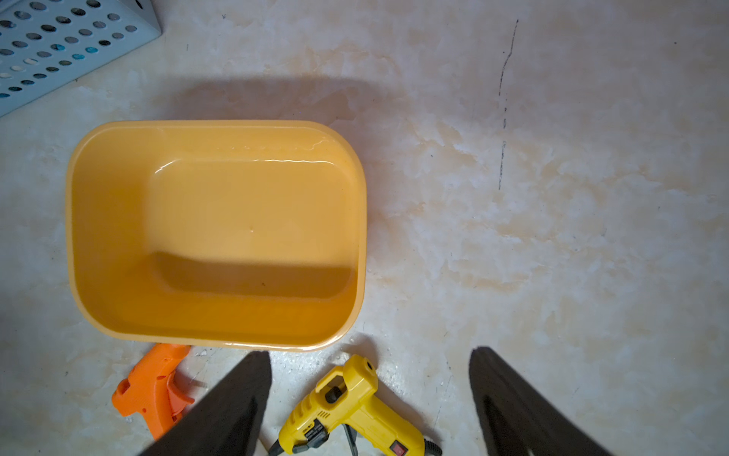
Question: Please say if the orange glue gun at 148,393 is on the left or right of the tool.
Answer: left

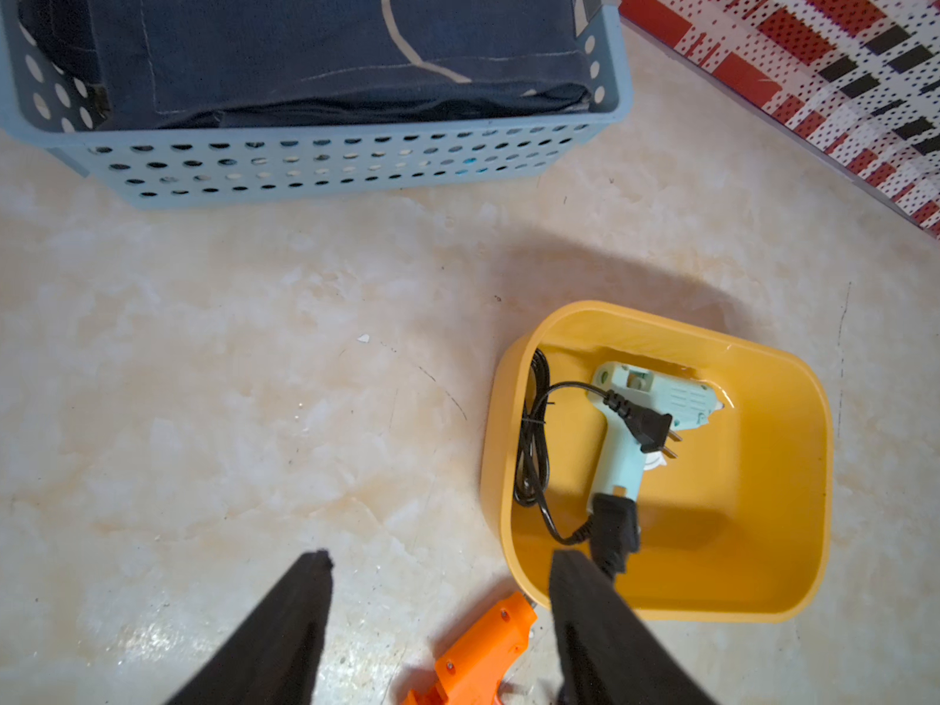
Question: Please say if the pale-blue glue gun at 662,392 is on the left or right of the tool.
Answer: right

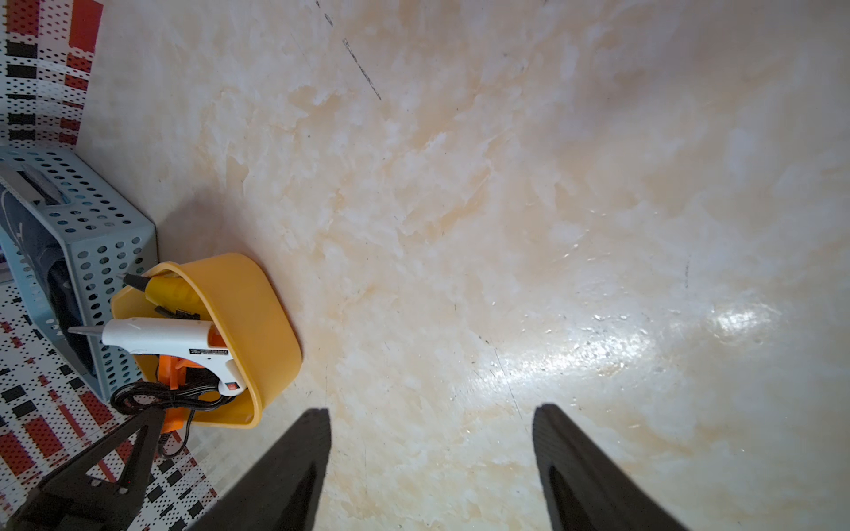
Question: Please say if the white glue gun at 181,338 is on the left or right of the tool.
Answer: left

